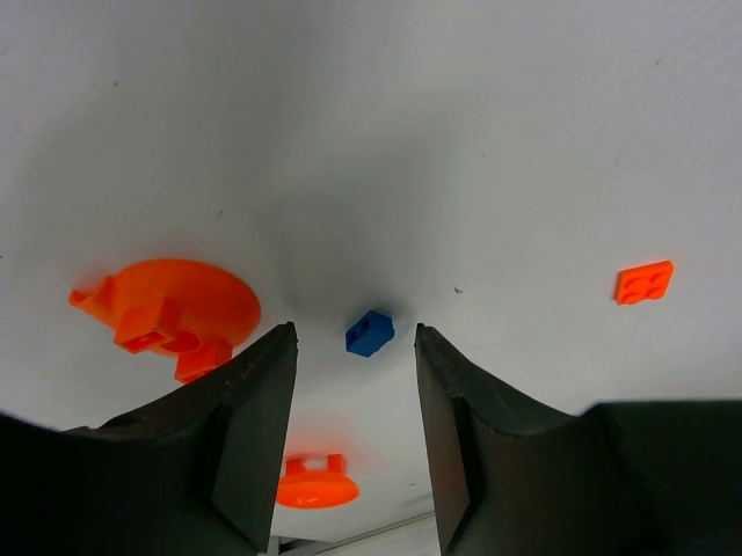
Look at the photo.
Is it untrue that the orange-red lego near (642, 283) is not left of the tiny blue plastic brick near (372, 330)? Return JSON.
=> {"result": "no"}
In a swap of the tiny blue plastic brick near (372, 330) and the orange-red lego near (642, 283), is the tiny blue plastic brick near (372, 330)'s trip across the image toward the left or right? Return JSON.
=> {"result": "right"}
